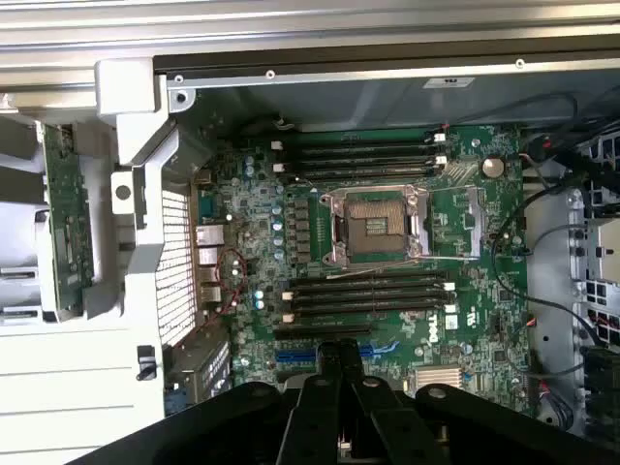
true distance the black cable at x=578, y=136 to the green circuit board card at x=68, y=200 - 45 centimetres.
